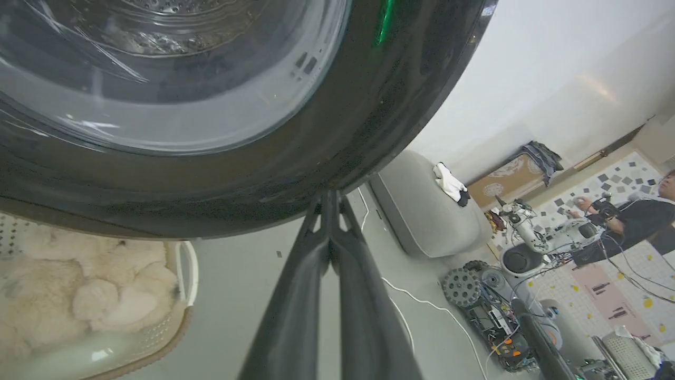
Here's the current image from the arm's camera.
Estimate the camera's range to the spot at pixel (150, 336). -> 35.6 centimeters or so.
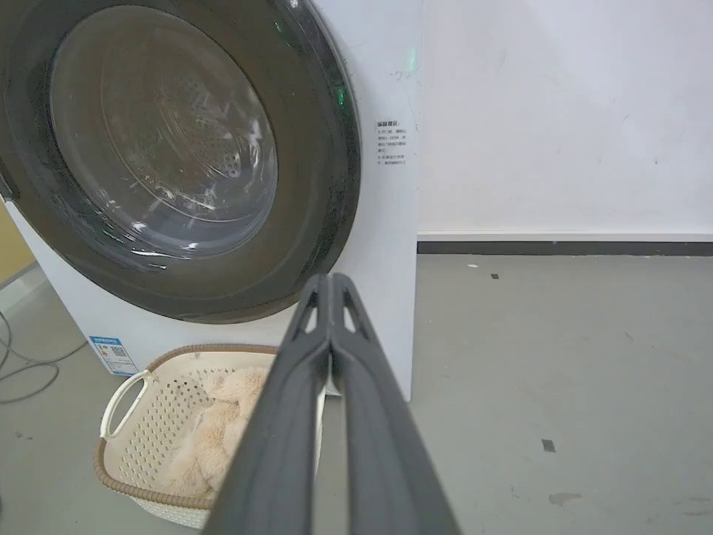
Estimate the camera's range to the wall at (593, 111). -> 81.2 centimeters or so.
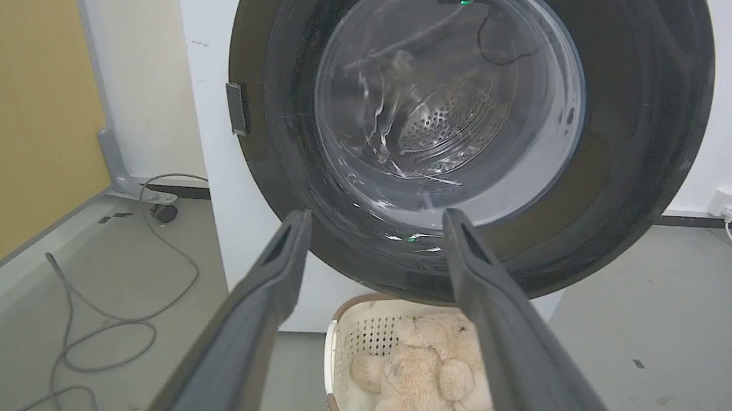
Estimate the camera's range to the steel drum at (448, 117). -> 48.0 centimeters or so.
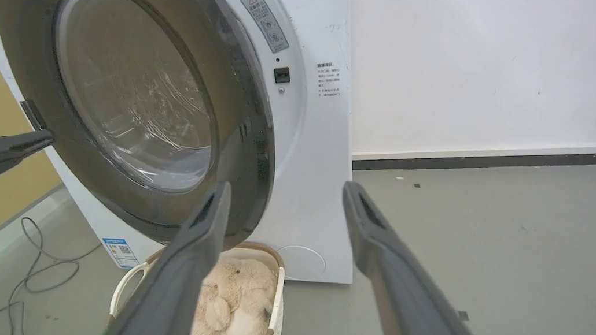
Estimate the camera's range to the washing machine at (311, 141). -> 44.9 centimeters or so.
